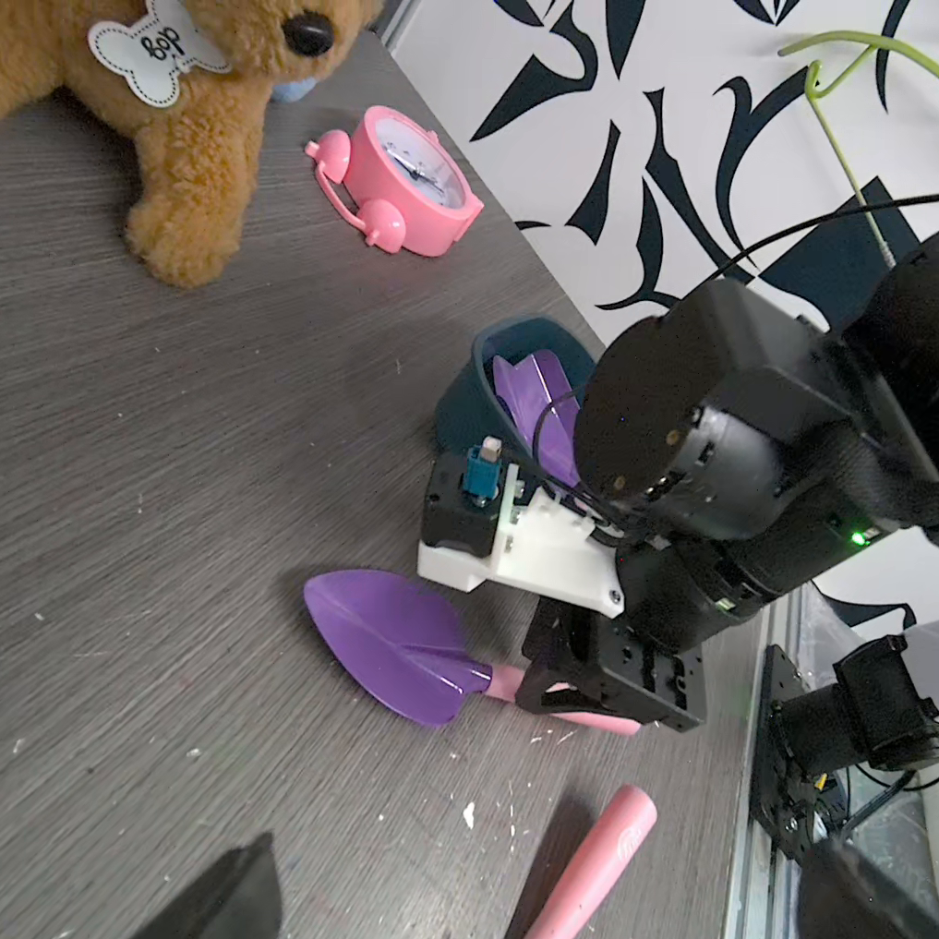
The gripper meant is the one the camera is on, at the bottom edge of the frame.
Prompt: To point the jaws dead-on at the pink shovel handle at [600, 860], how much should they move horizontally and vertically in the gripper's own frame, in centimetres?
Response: The sideways and vertical offset from the gripper's axis to the pink shovel handle at [600, 860] is 3.7 centimetres to the right and 19.2 centimetres down.

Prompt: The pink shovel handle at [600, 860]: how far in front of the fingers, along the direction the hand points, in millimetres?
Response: The pink shovel handle at [600, 860] is 148 millimetres ahead.

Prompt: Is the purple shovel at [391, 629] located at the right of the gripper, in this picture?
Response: nope

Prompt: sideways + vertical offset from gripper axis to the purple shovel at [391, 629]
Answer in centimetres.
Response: In the gripper's own frame, pointing the fingers straight at the purple shovel at [391, 629] calls for a shift of 6.7 centimetres to the left and 9.0 centimetres down.

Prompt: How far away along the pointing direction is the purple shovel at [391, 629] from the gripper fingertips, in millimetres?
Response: Around 191 millimetres forward.

